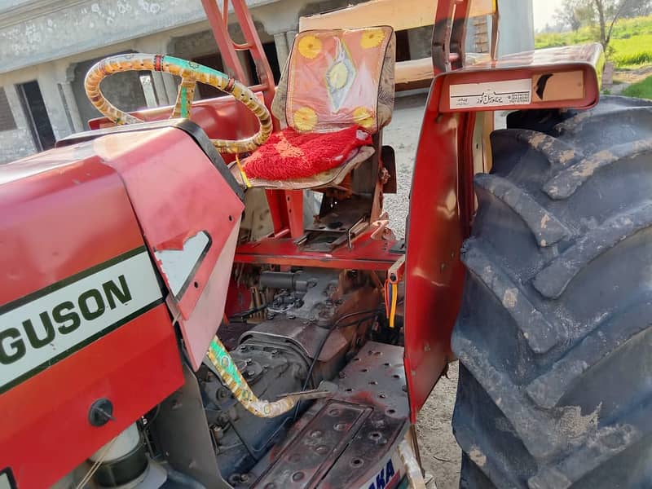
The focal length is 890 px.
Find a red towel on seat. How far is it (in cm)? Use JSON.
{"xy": [304, 153], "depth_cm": 263.8}
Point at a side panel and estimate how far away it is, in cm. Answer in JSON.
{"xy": [432, 253], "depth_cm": 210.2}
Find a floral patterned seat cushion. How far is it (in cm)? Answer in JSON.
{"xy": [337, 80], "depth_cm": 292.0}
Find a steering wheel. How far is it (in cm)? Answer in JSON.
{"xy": [183, 94], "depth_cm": 203.3}
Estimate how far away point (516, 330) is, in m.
1.814
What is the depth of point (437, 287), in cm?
213.7
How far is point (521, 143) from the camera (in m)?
1.980
